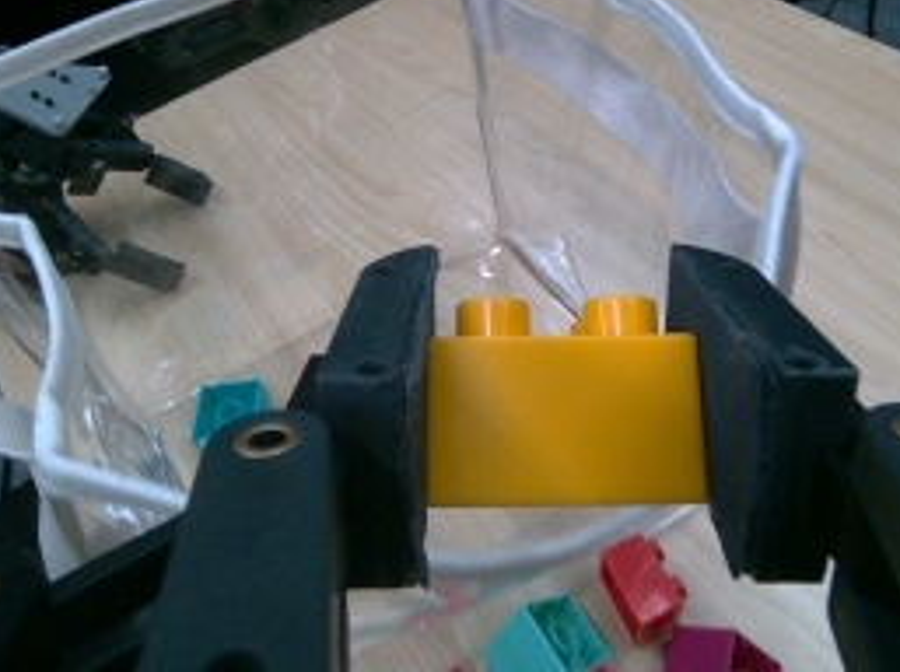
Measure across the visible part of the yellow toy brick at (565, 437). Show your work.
Physical size: about 1.9 cm
Endpoints: (563, 339), (567, 507)
Apparent size = sqrt((567 - 563)^2 + (507 - 339)^2) = 168 px
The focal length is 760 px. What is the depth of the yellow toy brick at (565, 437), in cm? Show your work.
Depth = focal length * physical size / apparent size = 760 * 1.9 / 168 = 8.6 cm
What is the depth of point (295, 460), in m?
0.066
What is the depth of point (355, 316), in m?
0.085
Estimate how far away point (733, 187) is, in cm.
22.8
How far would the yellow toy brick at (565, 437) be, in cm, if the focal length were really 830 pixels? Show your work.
Depth = focal length * physical size / apparent size = 830 * 1.9 / 168 = 9.4 cm
